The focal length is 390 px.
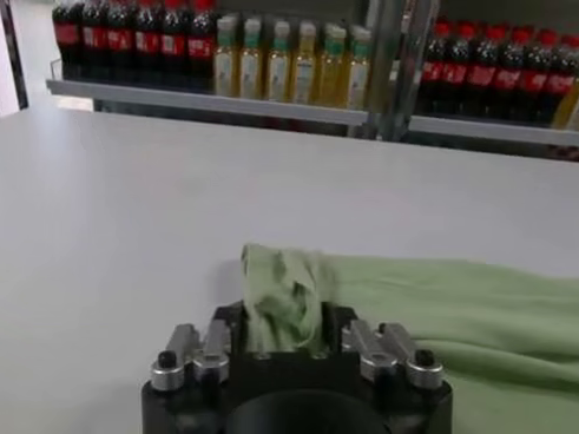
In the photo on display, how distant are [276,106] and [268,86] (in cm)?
6.1

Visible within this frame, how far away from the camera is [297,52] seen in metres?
1.04

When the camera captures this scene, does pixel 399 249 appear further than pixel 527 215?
No

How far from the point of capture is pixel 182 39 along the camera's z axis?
1008mm

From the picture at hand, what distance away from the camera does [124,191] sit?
1.168 feet

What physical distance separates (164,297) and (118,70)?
1.00 meters

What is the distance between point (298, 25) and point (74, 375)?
110.2cm

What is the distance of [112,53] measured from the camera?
101.3 centimetres

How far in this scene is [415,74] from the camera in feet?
3.11

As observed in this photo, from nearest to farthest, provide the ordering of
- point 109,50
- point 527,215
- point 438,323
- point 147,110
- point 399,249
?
point 438,323 → point 399,249 → point 527,215 → point 109,50 → point 147,110

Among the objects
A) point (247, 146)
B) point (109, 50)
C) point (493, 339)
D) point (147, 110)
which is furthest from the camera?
point (147, 110)

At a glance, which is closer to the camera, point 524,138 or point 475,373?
point 475,373

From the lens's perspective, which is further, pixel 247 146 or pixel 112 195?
pixel 247 146

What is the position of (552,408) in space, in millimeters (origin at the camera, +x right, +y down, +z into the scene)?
(127, 93, 197)

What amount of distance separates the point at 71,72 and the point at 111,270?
1018 mm

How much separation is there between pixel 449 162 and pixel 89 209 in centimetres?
45.4

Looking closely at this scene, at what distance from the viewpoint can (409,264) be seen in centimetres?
28.2

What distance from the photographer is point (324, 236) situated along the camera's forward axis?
1.093 feet

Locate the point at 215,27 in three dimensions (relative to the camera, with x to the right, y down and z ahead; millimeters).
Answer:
(-197, -498, 1017)

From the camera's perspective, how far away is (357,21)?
1321 mm

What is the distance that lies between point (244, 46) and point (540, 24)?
999 millimetres

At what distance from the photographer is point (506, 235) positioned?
377mm

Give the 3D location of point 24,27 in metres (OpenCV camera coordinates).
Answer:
(-1.113, -0.793, 1.547)
